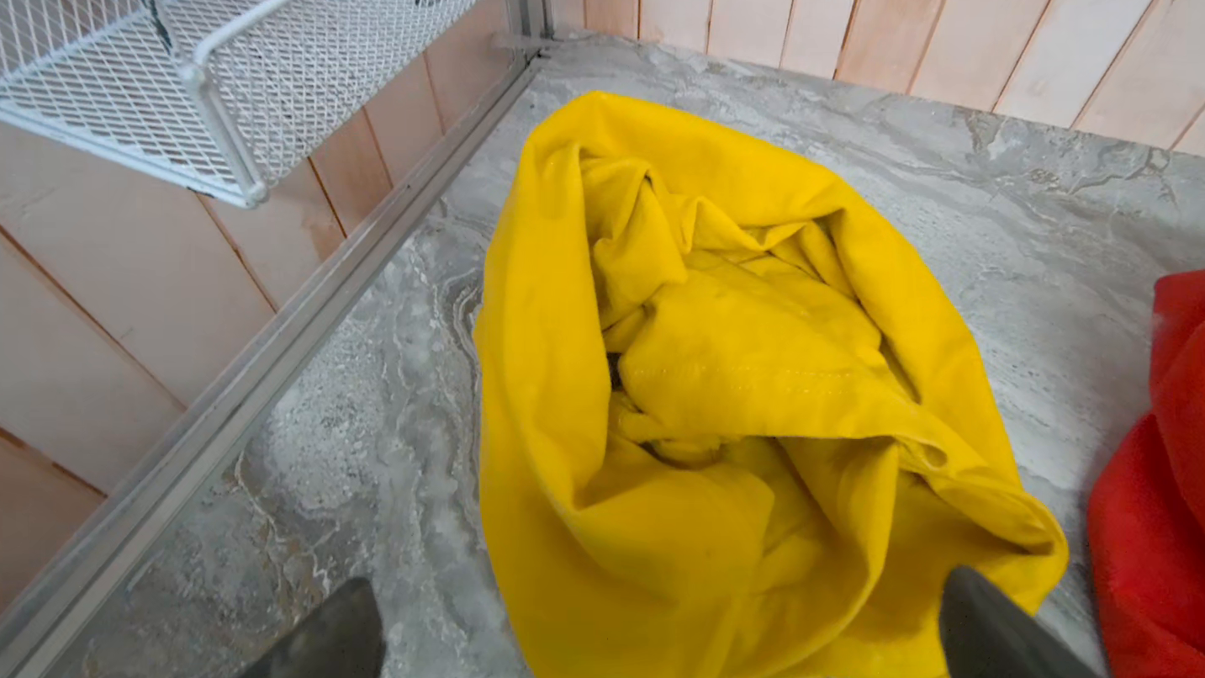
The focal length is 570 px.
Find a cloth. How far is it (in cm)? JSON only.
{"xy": [661, 497], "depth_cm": 17.7}
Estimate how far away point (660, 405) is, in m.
0.207
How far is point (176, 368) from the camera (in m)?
0.308
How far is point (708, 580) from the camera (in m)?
0.175
